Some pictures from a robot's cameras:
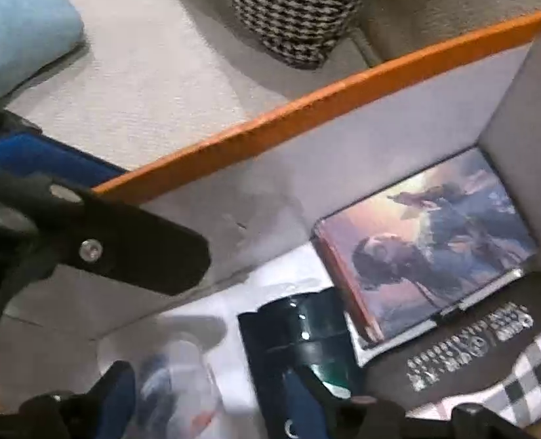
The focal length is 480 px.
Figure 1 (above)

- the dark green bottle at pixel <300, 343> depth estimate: 18 cm.
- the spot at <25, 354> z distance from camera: 15 cm.
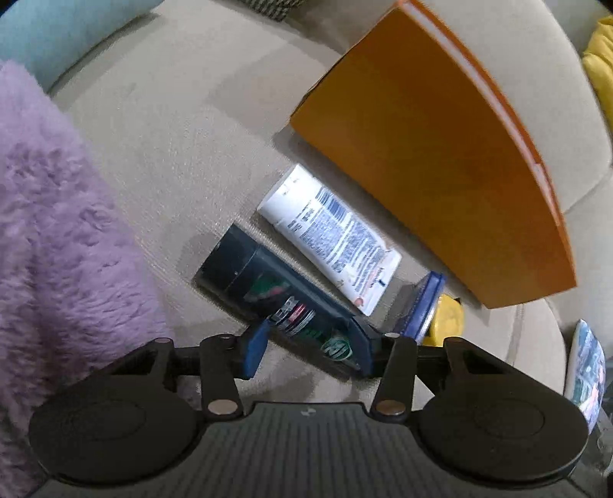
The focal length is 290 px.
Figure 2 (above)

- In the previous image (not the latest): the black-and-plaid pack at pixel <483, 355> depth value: 19 cm.
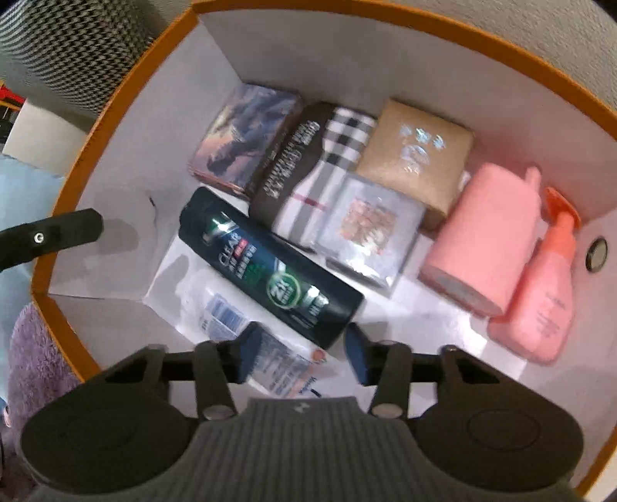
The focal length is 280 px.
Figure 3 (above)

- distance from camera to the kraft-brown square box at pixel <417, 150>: 14 cm.
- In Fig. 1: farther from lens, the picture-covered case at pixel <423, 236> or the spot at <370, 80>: The picture-covered case at pixel <423, 236>.
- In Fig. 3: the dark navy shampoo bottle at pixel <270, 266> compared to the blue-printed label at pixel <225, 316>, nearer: The dark navy shampoo bottle.
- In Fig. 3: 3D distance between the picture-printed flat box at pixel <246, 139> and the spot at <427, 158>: 13 cm.
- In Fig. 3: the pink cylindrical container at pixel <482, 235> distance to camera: 13 cm.
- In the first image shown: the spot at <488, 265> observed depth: 20 cm.
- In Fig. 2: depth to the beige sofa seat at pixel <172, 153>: 15 cm.
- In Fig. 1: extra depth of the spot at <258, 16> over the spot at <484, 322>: 4 cm.
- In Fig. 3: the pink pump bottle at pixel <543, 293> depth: 12 cm.
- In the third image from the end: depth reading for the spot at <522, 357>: 19 cm.
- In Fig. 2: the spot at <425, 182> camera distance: 18 cm.
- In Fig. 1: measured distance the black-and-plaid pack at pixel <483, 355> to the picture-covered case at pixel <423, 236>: 6 cm.
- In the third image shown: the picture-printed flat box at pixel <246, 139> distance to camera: 20 cm.
